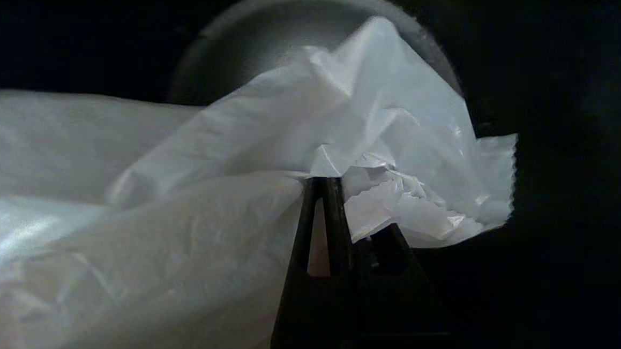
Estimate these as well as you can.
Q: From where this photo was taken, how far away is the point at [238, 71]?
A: 0.199 metres, roughly.
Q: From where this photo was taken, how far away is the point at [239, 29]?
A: 0.195 metres, roughly.
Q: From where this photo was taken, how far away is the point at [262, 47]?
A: 0.199 metres, roughly.
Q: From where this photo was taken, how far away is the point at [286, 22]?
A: 0.196 metres, roughly.
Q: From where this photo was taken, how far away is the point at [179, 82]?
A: 0.195 metres, roughly.
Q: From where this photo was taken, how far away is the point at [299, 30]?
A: 0.197 metres, roughly.
